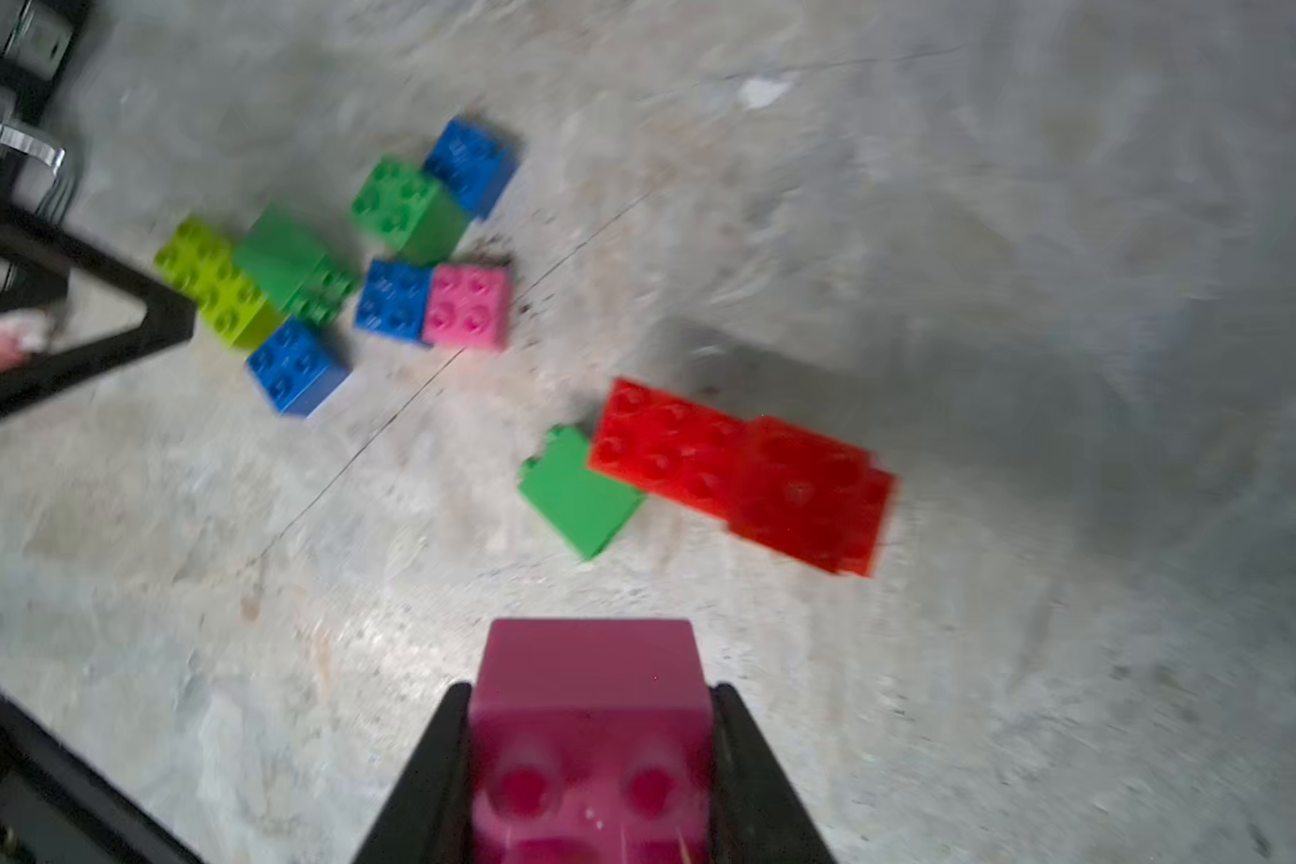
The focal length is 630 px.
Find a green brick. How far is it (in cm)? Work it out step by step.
Position in the image: (577, 499)
Endpoints: (540, 455), (617, 531)
Span in the image = √((617 - 540)² + (531 - 455)²) = 108 px
Actual span ≈ 4.0 cm
Distance from the camera = focal length · actual span / span in the image = 630 · 4.0 / 108 = 23.3 cm
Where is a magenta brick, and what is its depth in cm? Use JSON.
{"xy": [587, 767], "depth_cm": 7.9}
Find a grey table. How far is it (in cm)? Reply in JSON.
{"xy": [1025, 290], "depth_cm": 25.8}
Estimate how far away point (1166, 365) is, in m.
0.245
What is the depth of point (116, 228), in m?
0.338
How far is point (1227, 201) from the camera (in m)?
0.251
